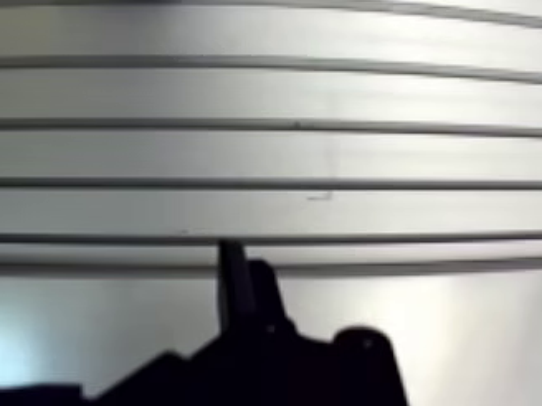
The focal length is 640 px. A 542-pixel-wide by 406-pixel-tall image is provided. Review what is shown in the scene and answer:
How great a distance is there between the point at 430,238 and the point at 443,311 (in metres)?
0.072

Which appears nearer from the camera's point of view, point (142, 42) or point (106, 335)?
point (142, 42)

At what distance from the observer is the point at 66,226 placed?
1.676 feet

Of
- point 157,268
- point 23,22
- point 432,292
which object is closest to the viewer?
point 23,22

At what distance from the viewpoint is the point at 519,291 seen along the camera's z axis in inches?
23.11

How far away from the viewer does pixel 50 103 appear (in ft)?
1.560

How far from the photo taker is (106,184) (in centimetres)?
50.8

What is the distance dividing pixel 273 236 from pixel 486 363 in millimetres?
268

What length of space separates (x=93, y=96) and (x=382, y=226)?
27.0 cm

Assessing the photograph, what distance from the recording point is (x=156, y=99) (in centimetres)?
48.8

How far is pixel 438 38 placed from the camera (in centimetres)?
50.7

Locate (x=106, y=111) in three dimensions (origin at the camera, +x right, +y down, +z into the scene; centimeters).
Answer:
(-12.9, -7.2, 48.5)

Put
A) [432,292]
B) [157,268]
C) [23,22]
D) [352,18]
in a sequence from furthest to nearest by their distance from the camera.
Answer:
[432,292] → [157,268] → [352,18] → [23,22]

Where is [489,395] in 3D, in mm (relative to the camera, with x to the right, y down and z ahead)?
(237, 203, 625)

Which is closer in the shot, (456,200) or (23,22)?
(23,22)

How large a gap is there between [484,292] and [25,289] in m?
0.422

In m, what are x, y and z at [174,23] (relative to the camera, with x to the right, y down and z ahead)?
(-0.073, -0.138, 0.471)

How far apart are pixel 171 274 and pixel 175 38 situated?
197mm

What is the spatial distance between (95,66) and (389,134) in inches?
9.74

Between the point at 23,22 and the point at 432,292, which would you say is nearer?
the point at 23,22

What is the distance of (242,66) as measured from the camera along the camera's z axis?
1.619 ft

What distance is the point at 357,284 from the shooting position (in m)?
0.558

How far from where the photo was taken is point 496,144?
54.6 cm
